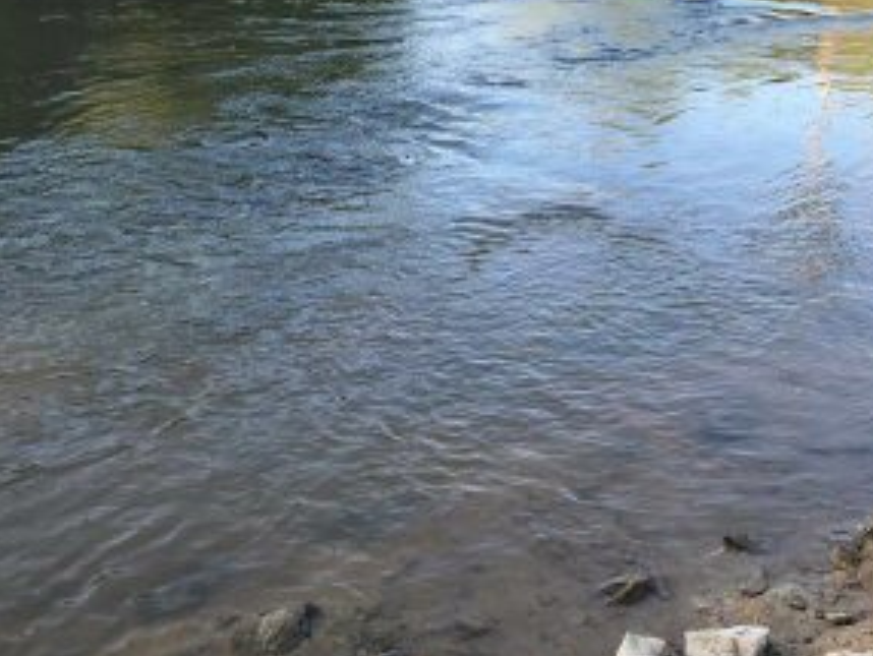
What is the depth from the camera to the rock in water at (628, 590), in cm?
504.7
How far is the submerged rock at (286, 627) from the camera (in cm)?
480.9
